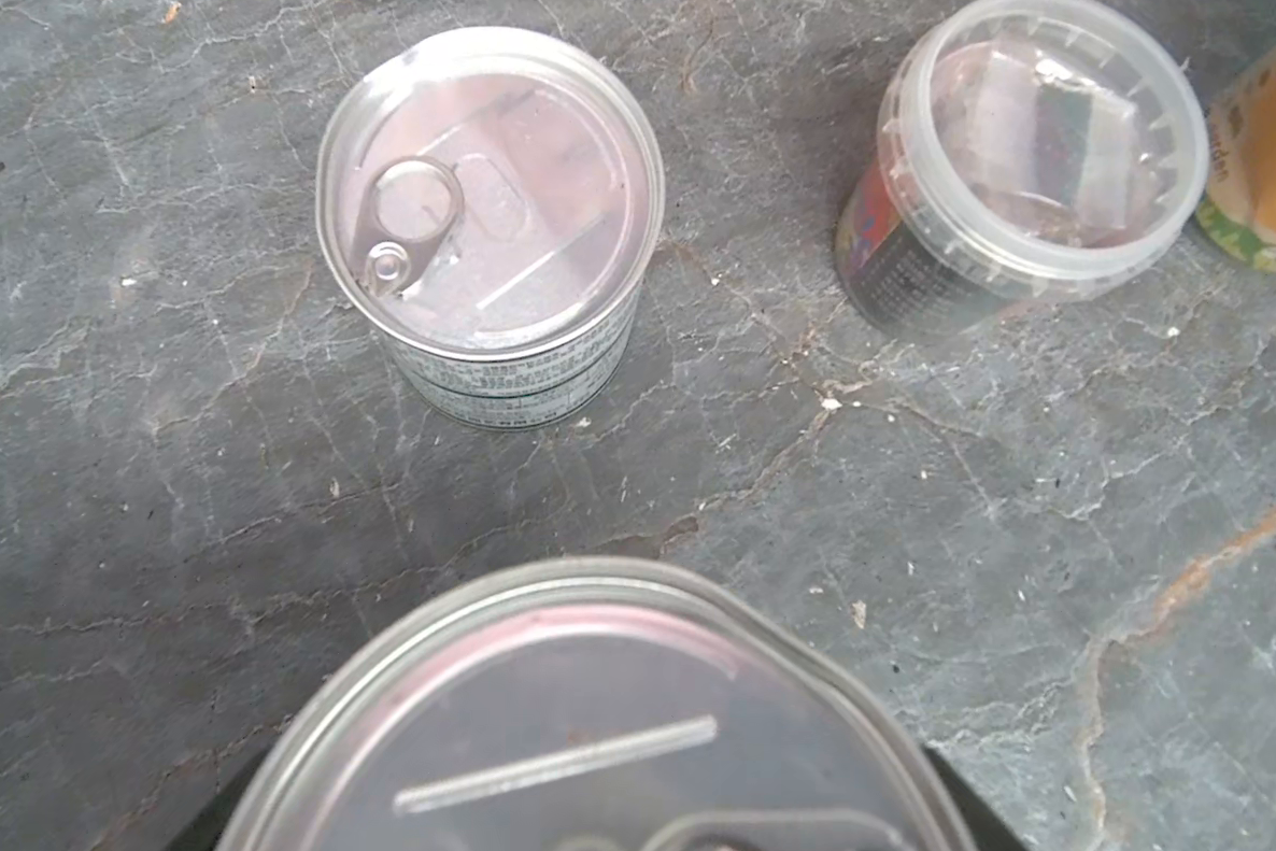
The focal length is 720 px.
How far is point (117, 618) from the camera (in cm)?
18.8
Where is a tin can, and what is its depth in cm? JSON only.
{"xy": [491, 220], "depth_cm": 15.9}
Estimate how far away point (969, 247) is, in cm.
15.8
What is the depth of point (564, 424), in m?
0.206
